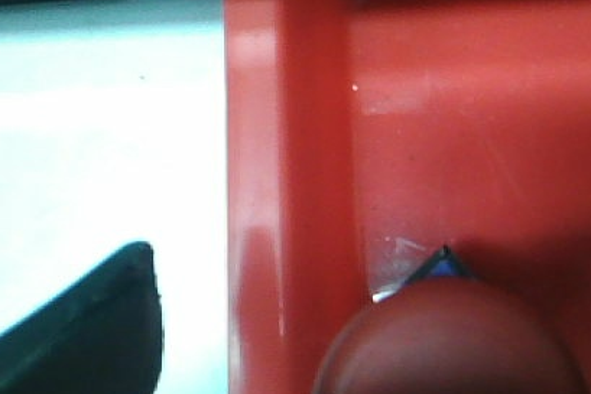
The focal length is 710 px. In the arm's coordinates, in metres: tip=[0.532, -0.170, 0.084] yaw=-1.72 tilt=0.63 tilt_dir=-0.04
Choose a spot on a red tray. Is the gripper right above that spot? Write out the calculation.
Red tray: pixel (513, 107)
Spot straight below the gripper: (406, 292)
Offset right in the picture ≈ 0.024 m
Offset up in the picture ≈ 0.045 m
Picture right, in the arm's axes = (cos(yaw), sin(yaw)) = (cos(-1.72), sin(-1.72)) = (-0.149, -0.989)
Picture up, in the arm's axes = (-sin(yaw), cos(yaw)) = (0.989, -0.149)
Move = offset right × picture right + offset up × picture up = 0.024 × (-0.149, -0.989) + 0.045 × (0.989, -0.149) = (0.041, -0.030) m
New position = tip + move = (0.532, -0.170) + (0.041, -0.030) = (0.573, -0.200) m
Length of the move = √(0.041² + (-0.030)²) = 0.051 m
Lined up (within 0.02 m)? 0.051 ≥ 0.02, so no
